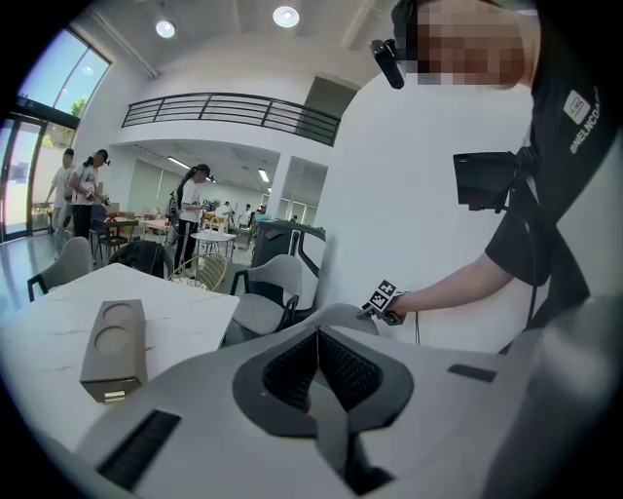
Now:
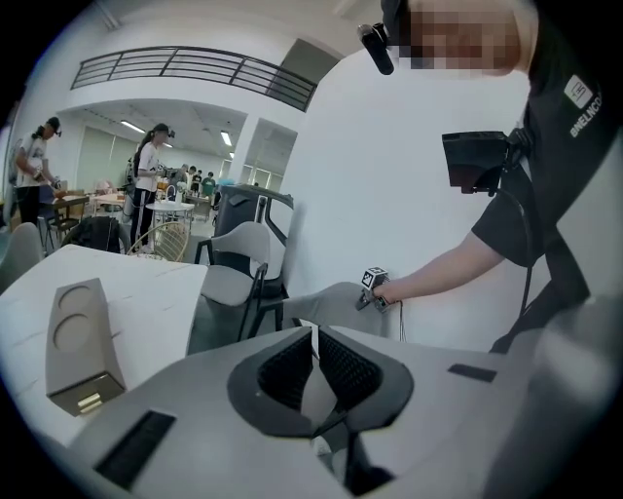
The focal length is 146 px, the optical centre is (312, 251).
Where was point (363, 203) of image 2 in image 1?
[393, 233]
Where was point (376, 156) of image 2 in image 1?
[401, 184]
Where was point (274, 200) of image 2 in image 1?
[306, 233]
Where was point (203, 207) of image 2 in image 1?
[245, 237]
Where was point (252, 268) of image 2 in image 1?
[285, 298]
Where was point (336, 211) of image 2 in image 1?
[366, 243]
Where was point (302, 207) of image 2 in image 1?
[334, 238]
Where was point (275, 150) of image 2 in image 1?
[309, 184]
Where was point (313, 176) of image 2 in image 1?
[344, 208]
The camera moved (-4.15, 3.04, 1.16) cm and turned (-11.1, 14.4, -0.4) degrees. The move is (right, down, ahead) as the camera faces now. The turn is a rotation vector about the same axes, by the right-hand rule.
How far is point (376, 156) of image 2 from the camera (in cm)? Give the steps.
Same point in image 1: (401, 184)
Lens distortion: too large to triangulate
Depth ≈ 74.6 cm
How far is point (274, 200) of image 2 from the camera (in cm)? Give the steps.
Same point in image 1: (306, 233)
Lens distortion: small
Without the rotation = (306, 233) rotated by (11.1, -14.4, 0.4) degrees = (267, 201)
Disparity in x = 267 - 274 = -7 px, too small to triangulate
Depth ≈ 121.5 cm
